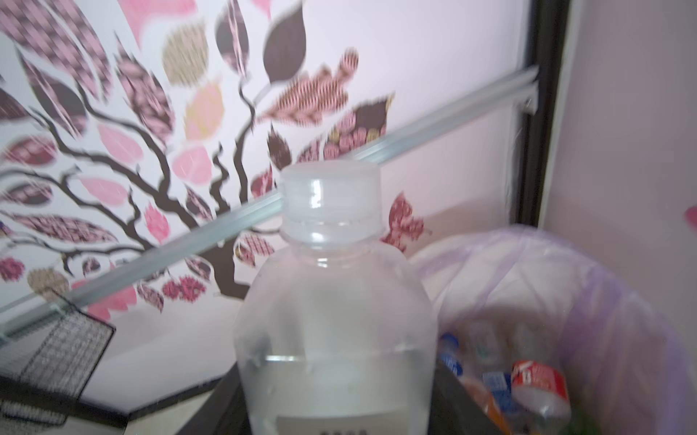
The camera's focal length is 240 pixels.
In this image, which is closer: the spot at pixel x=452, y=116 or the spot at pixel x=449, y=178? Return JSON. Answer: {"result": "spot at pixel x=452, y=116"}
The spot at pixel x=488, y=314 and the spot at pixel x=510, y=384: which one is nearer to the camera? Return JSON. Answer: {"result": "spot at pixel x=510, y=384"}
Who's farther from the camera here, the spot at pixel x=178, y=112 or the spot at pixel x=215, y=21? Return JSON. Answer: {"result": "spot at pixel x=178, y=112"}
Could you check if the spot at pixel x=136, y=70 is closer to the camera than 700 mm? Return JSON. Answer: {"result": true}
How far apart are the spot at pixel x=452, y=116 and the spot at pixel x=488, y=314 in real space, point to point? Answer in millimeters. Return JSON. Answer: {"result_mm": 319}
